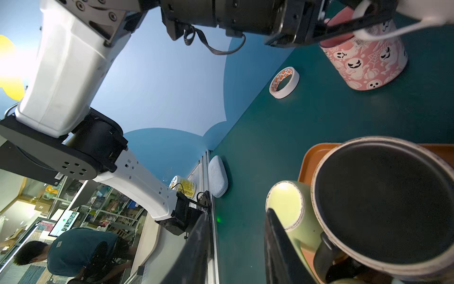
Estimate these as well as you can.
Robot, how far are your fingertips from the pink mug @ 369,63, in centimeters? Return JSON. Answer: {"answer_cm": 30}
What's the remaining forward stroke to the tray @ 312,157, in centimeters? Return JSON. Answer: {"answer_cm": 19}
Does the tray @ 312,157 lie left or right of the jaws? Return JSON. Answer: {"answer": "right"}
